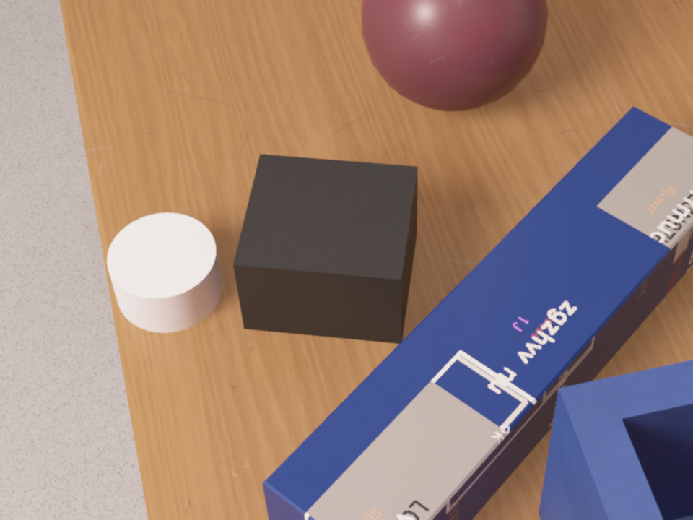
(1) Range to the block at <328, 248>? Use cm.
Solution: 45.8 cm
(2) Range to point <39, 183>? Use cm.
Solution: 142.8 cm
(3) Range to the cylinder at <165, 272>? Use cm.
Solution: 47.6 cm
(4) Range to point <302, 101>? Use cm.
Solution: 55.5 cm
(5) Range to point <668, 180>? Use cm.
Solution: 47.6 cm
